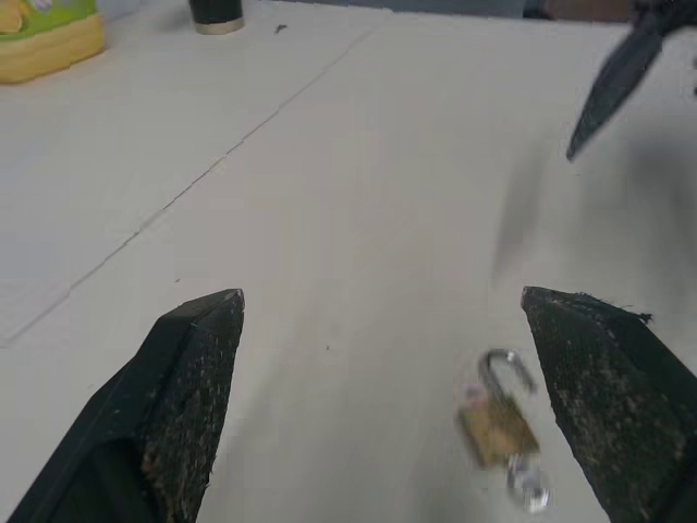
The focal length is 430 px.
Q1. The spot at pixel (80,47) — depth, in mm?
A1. Around 493 millimeters

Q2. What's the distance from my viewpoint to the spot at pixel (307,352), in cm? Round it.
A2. Around 21 centimeters

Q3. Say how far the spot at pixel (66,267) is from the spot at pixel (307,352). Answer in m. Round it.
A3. Around 0.16 meters

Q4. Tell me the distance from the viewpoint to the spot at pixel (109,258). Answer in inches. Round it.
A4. Around 10 inches

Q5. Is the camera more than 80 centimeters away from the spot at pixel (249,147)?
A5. No

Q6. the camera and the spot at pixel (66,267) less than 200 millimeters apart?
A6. No

